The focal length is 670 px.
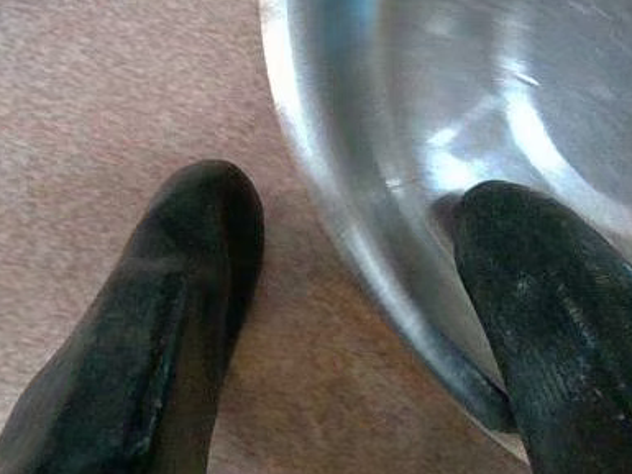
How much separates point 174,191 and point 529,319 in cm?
5.6

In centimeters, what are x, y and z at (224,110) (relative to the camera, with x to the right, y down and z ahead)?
(-1.7, -2.3, 12.0)

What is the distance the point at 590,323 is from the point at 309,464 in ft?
0.175

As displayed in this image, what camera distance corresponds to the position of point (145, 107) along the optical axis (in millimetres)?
117

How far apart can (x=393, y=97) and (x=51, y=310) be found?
0.222 ft

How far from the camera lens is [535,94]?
124mm

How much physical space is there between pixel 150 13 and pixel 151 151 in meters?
0.029

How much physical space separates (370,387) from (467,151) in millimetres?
45

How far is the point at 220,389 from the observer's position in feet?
0.323

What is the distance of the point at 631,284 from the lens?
71mm

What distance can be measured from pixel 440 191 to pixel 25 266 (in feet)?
0.228

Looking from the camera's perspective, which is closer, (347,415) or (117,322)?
(117,322)

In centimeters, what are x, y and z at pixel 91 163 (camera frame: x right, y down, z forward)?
(-3.8, -1.2, 11.1)

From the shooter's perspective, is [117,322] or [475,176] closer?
[117,322]

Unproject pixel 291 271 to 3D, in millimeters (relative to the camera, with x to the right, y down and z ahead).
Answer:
(-4, 6, 111)

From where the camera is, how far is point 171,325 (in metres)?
0.066

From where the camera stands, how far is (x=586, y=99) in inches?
4.94

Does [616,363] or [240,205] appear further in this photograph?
[240,205]

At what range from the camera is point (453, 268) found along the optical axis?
0.376 ft

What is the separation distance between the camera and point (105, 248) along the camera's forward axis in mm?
107

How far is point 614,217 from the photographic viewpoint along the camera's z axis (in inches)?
4.78
